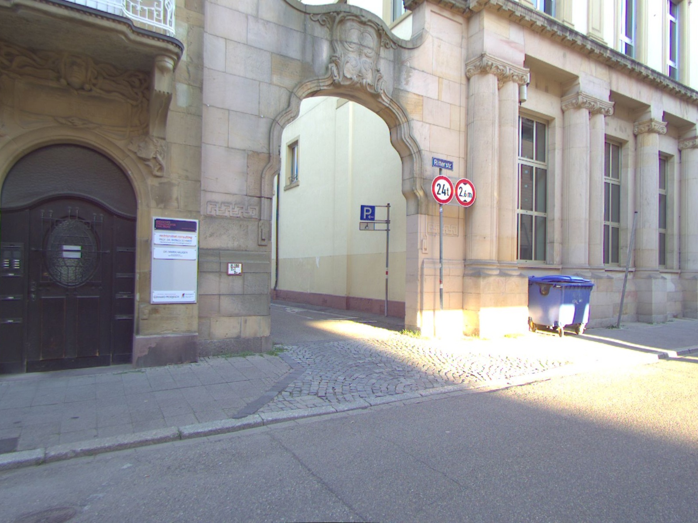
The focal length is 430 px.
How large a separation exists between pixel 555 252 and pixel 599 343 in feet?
10.6

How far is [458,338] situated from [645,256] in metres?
8.45

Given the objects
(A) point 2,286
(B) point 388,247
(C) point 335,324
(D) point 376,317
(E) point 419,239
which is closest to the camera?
(A) point 2,286

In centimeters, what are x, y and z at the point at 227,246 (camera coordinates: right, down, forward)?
(-201, -24, 705)

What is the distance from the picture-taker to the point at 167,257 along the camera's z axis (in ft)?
20.1

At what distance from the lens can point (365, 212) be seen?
1192 centimetres

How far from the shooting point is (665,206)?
15403 mm

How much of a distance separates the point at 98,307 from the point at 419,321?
5977 millimetres

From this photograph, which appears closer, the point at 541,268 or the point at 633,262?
the point at 541,268

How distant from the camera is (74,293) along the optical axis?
5836 mm

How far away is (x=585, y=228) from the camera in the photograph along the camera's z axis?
472 inches

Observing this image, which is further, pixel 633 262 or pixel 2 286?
pixel 633 262

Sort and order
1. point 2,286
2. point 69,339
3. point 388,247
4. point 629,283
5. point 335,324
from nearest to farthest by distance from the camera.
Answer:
1. point 2,286
2. point 69,339
3. point 335,324
4. point 388,247
5. point 629,283

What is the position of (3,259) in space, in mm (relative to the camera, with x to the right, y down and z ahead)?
(-4466, -20, 5410)

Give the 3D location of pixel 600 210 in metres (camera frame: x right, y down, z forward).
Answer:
(6.94, -1.37, 12.13)

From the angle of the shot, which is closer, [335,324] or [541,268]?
[335,324]

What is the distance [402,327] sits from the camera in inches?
371

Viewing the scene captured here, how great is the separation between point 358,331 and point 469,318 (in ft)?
8.14

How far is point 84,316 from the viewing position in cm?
591

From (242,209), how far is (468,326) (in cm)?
543

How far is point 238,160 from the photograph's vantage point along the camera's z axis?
714 centimetres

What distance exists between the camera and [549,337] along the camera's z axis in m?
9.44

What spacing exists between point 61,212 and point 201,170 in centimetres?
205
